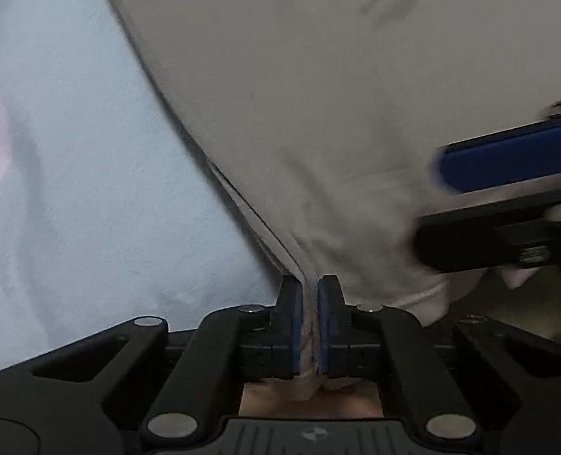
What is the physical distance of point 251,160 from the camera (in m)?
0.192

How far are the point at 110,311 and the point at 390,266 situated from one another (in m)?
0.112

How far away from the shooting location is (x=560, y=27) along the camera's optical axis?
25.6 centimetres

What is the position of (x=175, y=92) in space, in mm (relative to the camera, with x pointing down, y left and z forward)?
(-58, 47, 198)

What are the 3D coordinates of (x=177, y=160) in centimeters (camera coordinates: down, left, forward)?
(-2.7, 4.3, 19.5)

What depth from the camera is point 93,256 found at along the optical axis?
18.0 cm

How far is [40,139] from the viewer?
7.44 inches

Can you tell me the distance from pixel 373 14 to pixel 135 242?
163 mm

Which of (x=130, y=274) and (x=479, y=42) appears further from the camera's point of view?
(x=479, y=42)

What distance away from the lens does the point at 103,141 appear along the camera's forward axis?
0.193 meters

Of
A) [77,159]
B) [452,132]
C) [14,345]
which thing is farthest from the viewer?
[452,132]

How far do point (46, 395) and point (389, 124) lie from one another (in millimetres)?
182

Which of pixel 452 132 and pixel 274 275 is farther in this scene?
pixel 452 132

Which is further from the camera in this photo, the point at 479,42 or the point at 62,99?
the point at 479,42

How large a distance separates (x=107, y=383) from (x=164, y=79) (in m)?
0.157

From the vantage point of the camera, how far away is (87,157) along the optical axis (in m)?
0.190

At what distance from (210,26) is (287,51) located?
3.9 centimetres

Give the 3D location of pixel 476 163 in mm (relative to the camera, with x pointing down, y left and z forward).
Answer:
(-21, -66, 150)

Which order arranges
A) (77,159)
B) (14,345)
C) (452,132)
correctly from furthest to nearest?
(452,132) > (77,159) > (14,345)

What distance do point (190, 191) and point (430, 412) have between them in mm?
147

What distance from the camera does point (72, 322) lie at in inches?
6.79

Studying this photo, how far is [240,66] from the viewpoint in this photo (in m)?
0.205

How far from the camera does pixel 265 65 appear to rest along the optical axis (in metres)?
0.207
